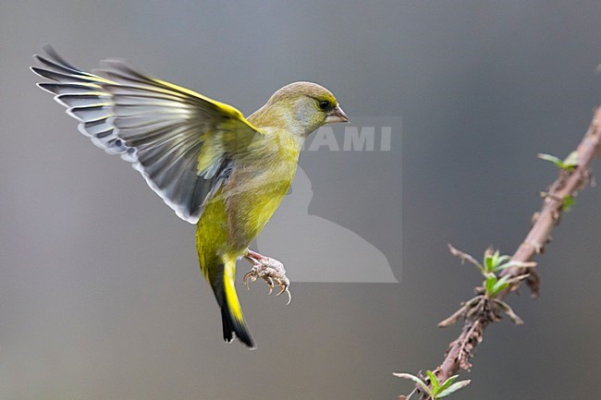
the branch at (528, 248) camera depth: 51.7 centimeters.
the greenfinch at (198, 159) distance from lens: 45.9 centimeters.
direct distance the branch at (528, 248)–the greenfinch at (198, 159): 16.3 centimeters.
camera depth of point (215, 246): 47.2 centimeters.
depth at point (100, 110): 45.0 centimeters.
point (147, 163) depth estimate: 44.7 centimeters.
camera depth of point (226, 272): 46.8 centimeters.
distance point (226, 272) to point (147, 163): 5.8 centimeters.
